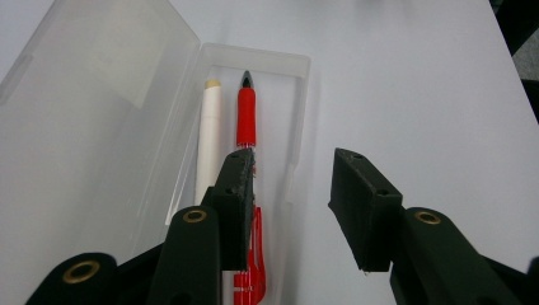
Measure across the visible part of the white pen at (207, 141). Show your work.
Actual span: about 1.3 cm
Opposite edges: (198, 141), (220, 142)
Span in the image = sqrt((220 - 198)^2 + (142 - 141)^2) = 22 px
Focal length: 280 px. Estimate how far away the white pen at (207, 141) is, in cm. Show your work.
Distance from the camera = focal length * actual span / span in the image = 280 * 1.3 / 22 = 16.5 cm
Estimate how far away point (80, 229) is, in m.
0.11
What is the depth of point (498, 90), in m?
0.19
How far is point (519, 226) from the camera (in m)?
0.16
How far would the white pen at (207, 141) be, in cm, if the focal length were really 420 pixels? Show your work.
Distance from the camera = focal length * actual span / span in the image = 420 * 1.3 / 22 = 24.8 cm
